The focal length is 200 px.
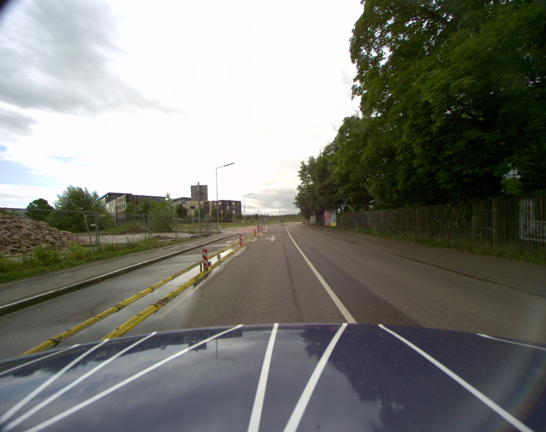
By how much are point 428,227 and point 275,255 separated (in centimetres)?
798

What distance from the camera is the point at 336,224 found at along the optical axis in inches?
1051

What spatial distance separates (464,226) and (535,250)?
231cm

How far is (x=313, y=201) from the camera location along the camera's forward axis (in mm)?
30161

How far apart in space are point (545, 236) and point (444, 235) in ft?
11.7

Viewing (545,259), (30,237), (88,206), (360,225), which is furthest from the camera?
(88,206)

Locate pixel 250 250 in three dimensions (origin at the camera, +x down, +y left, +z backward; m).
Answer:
(1.96, 1.24, -11.46)

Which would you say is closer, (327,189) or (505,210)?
(505,210)

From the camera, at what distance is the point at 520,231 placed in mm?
6274

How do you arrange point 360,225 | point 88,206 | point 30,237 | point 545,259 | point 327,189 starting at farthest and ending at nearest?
point 88,206, point 327,189, point 360,225, point 30,237, point 545,259

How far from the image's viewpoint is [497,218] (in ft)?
22.9

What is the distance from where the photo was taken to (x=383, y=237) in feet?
43.3

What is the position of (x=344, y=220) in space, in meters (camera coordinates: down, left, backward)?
(0.57, -8.44, -23.56)

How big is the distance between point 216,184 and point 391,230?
2003cm

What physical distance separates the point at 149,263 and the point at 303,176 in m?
30.3

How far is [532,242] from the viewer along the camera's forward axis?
5966 mm

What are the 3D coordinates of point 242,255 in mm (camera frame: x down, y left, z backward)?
(1943, 1460, -9846)

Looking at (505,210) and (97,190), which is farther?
(97,190)

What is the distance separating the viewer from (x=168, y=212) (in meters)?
31.9

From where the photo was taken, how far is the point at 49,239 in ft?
41.3

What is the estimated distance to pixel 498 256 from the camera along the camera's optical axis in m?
6.39

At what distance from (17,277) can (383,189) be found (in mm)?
14325

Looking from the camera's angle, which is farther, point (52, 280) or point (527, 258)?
point (52, 280)
